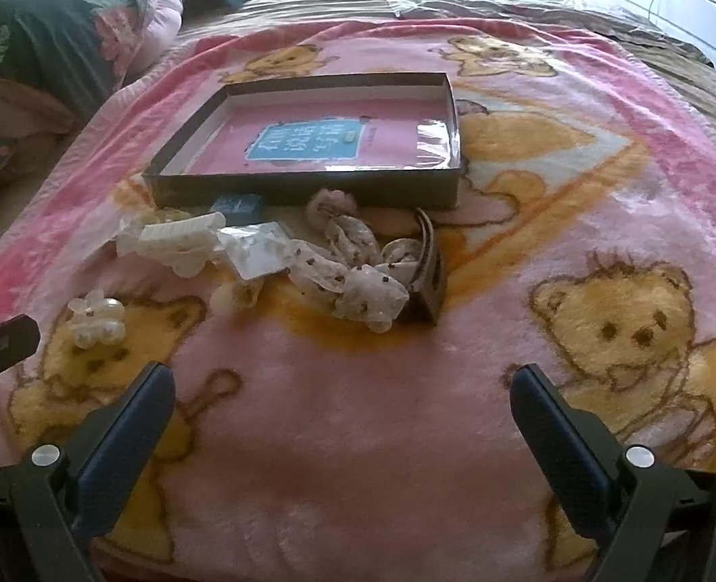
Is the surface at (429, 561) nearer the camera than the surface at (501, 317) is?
Yes.
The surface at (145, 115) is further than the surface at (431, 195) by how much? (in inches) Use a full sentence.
The depth gap between the surface at (431, 195) and the farther surface at (145, 115) is 8.7 in.
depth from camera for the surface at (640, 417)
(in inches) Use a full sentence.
Seen from the camera, the surface at (640, 417) lies at a depth of 7.9 in.
